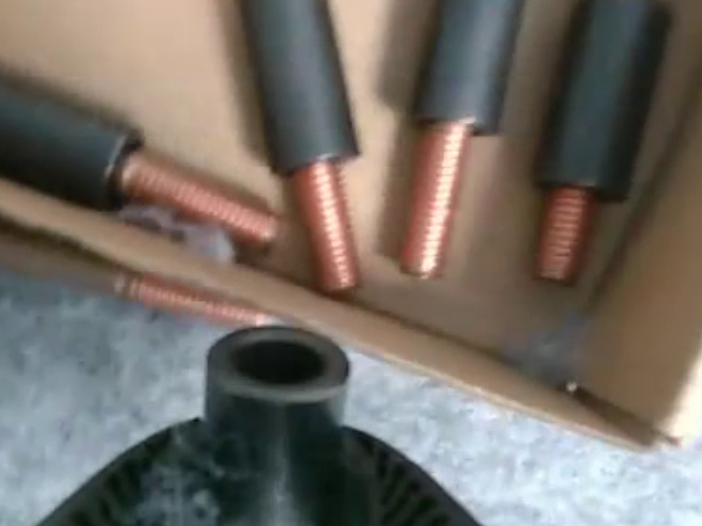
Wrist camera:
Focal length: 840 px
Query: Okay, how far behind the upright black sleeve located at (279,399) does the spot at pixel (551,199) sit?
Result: roughly 6 centimeters
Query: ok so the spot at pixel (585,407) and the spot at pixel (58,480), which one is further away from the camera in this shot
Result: the spot at pixel (58,480)
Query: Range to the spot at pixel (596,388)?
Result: roughly 15 centimeters
